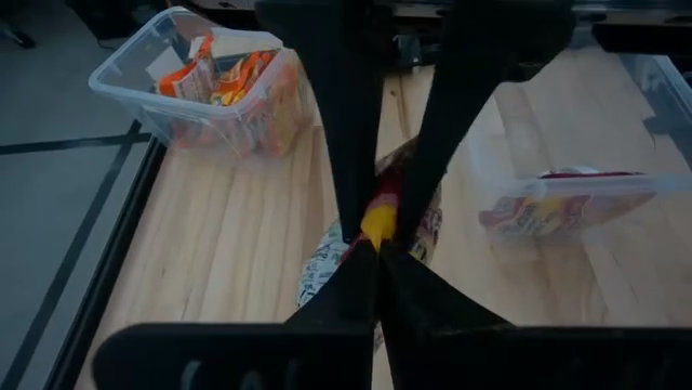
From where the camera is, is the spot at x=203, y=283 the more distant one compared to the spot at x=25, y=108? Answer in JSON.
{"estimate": false}
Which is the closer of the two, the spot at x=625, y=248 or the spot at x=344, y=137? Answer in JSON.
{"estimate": "spot at x=344, y=137"}
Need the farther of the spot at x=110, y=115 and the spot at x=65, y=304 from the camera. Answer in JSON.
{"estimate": "spot at x=110, y=115"}
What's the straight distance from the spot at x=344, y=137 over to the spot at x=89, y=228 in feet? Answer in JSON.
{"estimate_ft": 6.4}
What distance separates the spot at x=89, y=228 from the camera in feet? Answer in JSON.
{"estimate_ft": 5.3}
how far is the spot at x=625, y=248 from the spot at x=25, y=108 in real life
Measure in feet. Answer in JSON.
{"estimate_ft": 10.3}
